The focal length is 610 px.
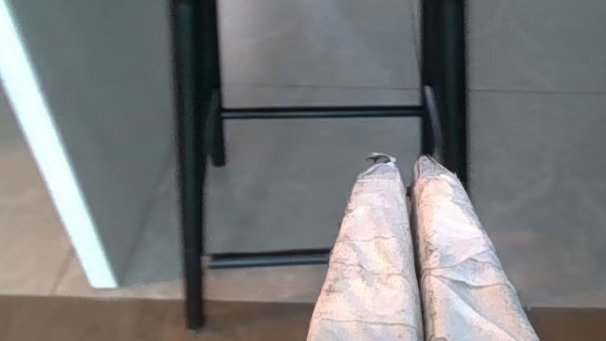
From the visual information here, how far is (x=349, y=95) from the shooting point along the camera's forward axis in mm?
1365

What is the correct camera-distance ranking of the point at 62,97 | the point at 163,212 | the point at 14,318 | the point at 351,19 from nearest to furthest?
the point at 62,97 → the point at 14,318 → the point at 163,212 → the point at 351,19

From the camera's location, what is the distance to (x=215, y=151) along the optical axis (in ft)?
3.781

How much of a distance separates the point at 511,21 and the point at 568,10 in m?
0.176

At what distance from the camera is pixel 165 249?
1019 millimetres

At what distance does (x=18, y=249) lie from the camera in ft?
3.393

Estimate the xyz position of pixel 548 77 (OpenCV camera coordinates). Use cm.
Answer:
(57.7, -21.8, 139.4)

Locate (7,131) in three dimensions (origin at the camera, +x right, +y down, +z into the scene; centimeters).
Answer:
(-60.0, -7.7, 129.7)

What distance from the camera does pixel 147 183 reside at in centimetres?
108.7

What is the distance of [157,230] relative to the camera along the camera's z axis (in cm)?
105.4

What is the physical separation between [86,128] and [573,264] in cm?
77.4

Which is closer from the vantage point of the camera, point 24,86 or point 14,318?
point 24,86

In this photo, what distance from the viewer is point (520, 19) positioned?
63.71 inches

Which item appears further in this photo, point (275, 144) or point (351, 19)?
point (351, 19)

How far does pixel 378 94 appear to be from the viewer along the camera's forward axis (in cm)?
136.5

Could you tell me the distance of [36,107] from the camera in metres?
0.740

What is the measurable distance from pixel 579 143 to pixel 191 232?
82.8 cm

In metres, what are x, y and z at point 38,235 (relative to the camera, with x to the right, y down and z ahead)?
(-0.445, 0.112, 1.059)

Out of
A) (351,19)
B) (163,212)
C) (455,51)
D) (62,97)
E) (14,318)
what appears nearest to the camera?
(455,51)

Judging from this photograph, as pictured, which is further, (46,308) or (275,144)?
(275,144)

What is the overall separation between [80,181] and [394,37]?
97.2 centimetres

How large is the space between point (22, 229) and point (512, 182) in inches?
34.68

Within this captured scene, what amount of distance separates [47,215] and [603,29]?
1401mm
